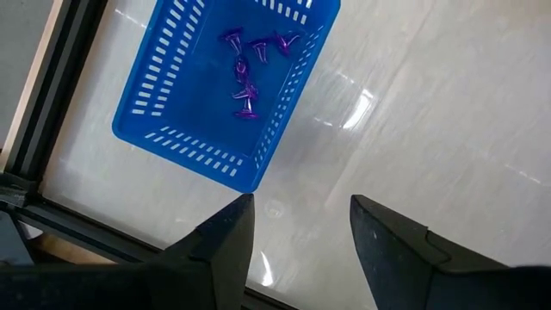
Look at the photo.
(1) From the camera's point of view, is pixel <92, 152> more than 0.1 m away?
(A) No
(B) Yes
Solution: B
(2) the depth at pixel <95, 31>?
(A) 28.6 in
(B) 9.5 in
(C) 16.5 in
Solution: B
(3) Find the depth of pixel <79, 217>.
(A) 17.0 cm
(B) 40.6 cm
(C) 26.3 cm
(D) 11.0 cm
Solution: C
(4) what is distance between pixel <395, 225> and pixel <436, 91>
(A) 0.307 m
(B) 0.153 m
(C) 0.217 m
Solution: C
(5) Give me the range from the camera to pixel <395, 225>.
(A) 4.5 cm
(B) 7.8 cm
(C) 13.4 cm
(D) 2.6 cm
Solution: B
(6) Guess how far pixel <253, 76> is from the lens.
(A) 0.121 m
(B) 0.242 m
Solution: B
